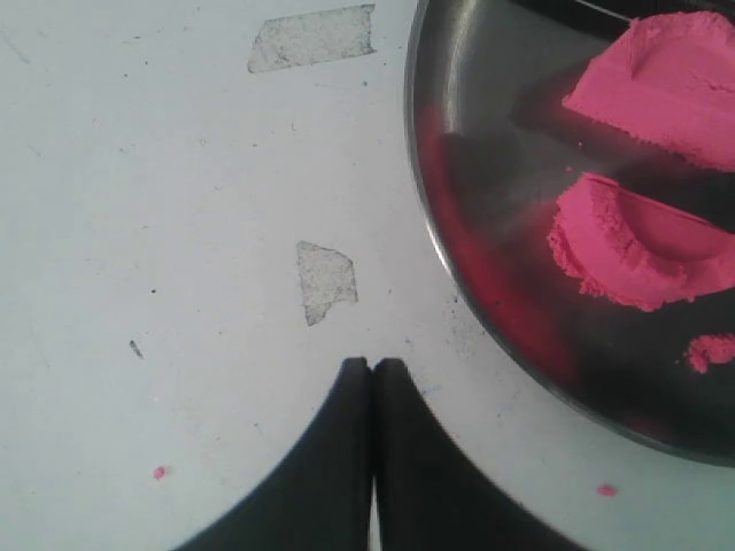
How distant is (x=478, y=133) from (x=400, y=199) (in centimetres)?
3.9

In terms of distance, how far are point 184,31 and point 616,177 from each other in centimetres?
17.6

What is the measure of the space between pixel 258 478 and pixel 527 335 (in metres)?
0.110

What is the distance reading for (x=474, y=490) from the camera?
71mm

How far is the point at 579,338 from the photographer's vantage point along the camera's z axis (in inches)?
8.26

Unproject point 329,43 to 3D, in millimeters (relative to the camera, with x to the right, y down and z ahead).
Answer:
(-14, -83, 227)

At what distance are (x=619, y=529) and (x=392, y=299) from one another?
118 millimetres

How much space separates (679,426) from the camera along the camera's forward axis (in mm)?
203

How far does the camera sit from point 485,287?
0.675 ft

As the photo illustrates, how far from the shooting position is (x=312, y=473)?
7.5cm

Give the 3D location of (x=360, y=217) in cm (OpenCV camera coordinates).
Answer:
(-0.2, -1.3, 21.9)

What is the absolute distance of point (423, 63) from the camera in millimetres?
213

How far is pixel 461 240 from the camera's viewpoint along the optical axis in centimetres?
20.8

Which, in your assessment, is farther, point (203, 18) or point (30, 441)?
point (203, 18)

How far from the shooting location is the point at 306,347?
212 mm

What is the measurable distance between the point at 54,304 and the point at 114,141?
6.5 cm

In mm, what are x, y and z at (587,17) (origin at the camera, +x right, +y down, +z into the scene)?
(87, -91, 223)

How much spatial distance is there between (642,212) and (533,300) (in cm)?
5.1

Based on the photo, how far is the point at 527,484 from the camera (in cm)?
20.9
